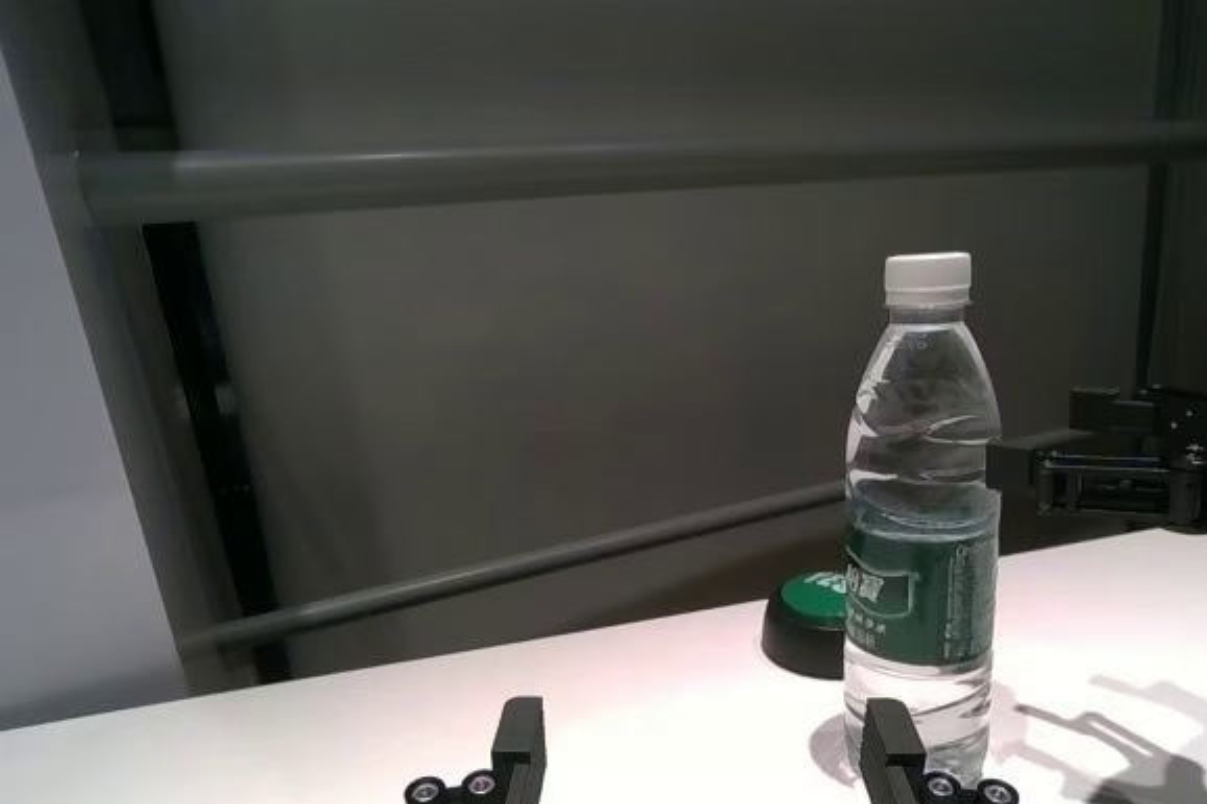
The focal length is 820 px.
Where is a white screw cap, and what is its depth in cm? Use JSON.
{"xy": [921, 280], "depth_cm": 30.1}
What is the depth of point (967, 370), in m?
0.307
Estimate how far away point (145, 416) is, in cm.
56.7
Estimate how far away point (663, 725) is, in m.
0.422
